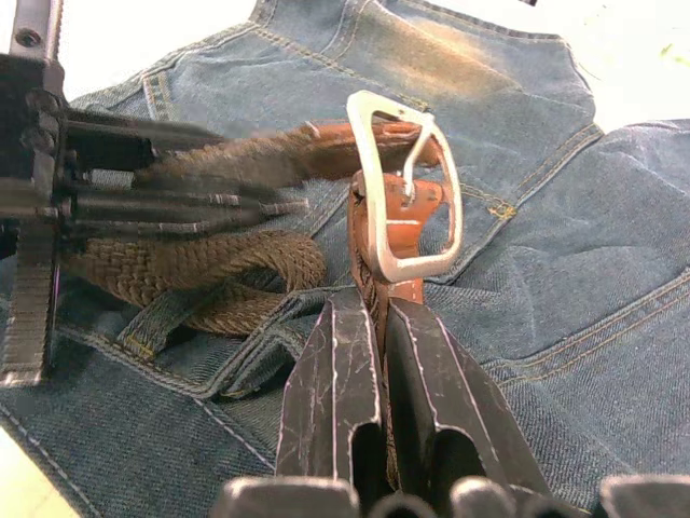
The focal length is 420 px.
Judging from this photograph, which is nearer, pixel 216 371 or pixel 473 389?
pixel 473 389

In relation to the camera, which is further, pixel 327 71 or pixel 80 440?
pixel 327 71

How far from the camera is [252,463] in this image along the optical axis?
4.90 inches

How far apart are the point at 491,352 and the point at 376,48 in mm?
241

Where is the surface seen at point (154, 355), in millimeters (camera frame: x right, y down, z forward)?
(-63, 31, 140)

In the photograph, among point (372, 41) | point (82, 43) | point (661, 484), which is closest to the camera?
point (661, 484)

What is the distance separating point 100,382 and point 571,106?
305 mm

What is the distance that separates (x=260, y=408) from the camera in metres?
0.135

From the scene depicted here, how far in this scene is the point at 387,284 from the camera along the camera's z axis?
95 mm

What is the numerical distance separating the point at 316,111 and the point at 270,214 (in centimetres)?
14.8

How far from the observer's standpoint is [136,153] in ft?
0.408

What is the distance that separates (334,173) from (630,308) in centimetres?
16.1

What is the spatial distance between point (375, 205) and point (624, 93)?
376mm

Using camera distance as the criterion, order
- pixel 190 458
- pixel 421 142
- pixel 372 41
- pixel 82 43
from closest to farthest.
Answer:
pixel 421 142, pixel 190 458, pixel 82 43, pixel 372 41

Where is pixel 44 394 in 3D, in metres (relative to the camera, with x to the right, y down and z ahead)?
(-0.092, 0.041, 0.130)

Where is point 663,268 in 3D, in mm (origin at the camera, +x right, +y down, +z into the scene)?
(160, 3, 212)

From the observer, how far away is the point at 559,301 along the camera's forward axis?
0.614 ft

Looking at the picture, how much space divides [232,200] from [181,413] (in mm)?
68

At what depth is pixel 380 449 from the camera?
0.061m

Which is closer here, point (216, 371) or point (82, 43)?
point (216, 371)

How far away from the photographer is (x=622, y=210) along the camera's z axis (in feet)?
0.759

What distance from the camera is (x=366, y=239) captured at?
96 mm

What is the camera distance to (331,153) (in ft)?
0.358
